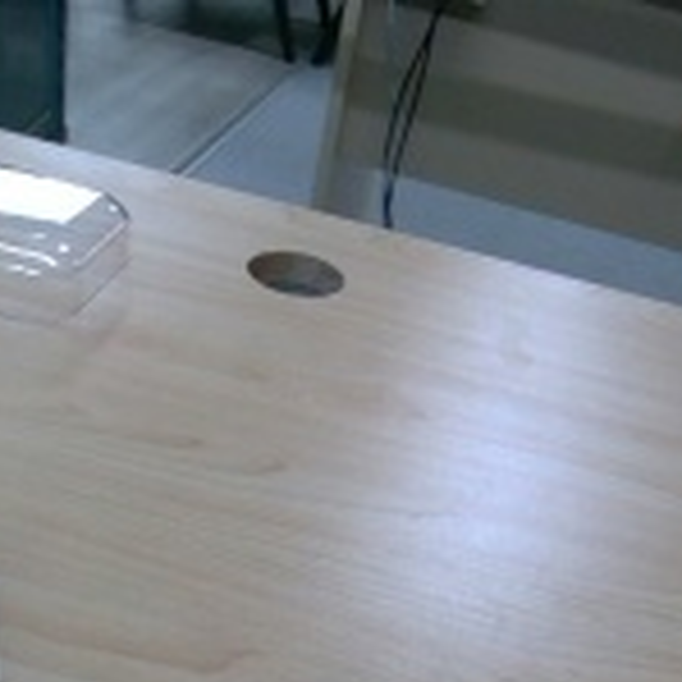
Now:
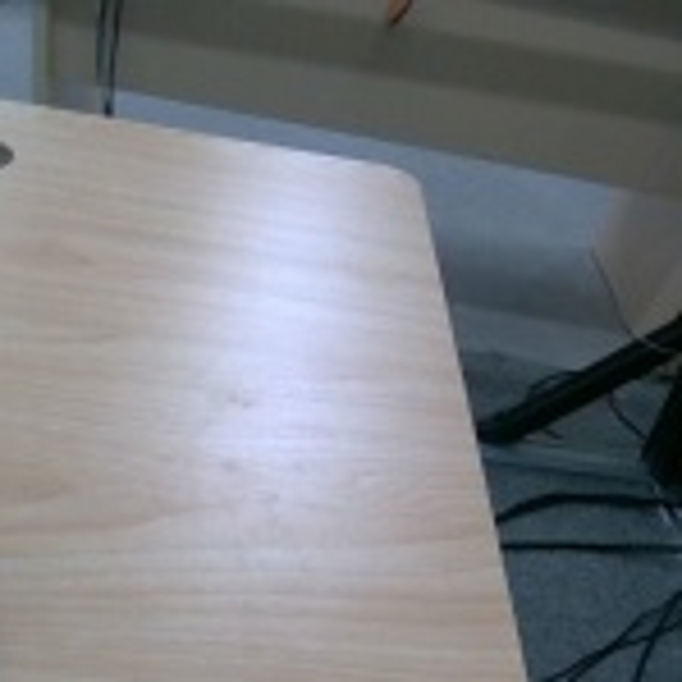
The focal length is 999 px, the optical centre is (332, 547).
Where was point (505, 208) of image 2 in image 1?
out of view
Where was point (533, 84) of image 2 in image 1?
out of view
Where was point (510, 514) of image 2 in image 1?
out of view
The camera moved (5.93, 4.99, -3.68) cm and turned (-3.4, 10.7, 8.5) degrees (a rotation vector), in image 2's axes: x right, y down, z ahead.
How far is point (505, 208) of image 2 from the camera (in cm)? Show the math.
In image 1: out of view, so can't triangulate
Estimated depth ~ 229.9 cm
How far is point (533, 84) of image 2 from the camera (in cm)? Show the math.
In image 1: out of view, so can't triangulate
Estimated depth ~ 146.2 cm
